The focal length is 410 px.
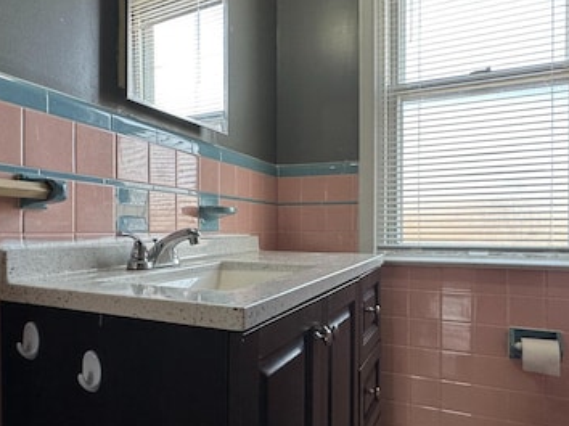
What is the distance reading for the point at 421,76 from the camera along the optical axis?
1754mm

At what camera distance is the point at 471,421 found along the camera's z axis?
1.57 metres

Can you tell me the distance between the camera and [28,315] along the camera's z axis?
787 millimetres

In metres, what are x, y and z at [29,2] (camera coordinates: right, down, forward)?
(-0.55, -0.45, 0.91)

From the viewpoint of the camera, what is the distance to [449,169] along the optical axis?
169 centimetres

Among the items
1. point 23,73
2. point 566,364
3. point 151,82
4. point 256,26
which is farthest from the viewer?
point 256,26

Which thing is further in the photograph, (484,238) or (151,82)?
(484,238)

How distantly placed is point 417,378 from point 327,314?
3.13 ft

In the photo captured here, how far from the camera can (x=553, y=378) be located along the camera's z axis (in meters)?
1.47

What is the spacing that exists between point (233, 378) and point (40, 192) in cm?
55

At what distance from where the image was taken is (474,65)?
5.46 feet

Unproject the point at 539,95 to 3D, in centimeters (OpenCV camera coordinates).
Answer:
(94, -43, 157)

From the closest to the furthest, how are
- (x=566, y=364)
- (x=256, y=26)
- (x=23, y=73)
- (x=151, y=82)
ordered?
1. (x=23, y=73)
2. (x=151, y=82)
3. (x=566, y=364)
4. (x=256, y=26)

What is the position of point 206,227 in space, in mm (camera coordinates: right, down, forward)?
(-282, 56, 1471)

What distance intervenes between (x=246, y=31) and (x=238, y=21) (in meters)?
0.07

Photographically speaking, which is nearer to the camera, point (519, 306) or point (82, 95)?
point (82, 95)

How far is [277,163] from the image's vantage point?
200 cm

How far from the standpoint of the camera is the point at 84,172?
1002mm

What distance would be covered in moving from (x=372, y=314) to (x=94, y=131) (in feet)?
3.33

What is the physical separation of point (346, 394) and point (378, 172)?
3.31 ft

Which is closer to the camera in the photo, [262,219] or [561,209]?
[561,209]

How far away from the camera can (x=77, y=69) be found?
101 centimetres

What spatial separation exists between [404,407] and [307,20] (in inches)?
69.0
